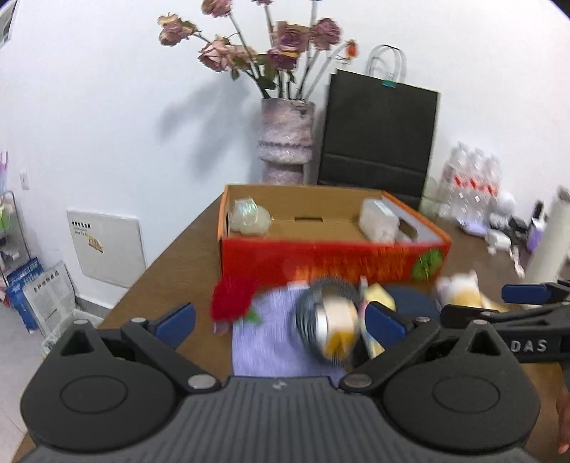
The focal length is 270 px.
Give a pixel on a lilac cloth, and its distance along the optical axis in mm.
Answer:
[271, 341], 236 mm

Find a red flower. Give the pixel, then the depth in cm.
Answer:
(232, 302), 25.0 cm

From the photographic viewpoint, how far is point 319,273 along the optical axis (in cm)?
31.7

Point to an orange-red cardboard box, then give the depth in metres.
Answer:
(321, 259), 0.306 metres

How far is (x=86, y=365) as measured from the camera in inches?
2.09

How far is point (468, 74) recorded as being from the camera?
49.4cm

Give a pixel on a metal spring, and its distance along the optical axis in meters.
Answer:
[327, 327], 0.220 meters

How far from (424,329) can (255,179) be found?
2.251ft

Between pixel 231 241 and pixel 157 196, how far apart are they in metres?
0.627

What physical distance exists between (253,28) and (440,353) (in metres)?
0.764

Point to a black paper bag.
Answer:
(377, 143)

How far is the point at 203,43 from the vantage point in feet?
1.866

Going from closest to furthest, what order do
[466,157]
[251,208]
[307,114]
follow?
[251,208]
[307,114]
[466,157]

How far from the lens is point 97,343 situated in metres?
0.067

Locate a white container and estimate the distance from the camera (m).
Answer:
(379, 220), 0.433 m

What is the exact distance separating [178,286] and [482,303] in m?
0.360

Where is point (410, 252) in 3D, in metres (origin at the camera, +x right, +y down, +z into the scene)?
(0.170, 0.019, 0.321)

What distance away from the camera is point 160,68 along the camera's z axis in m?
0.605

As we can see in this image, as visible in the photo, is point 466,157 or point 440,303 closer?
point 440,303

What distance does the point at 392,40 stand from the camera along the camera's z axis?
0.500 meters

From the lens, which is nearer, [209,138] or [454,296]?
[454,296]

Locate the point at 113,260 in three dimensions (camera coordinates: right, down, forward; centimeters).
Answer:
(-67.8, 8.8, 92.1)

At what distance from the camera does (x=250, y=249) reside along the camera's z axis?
0.940 ft
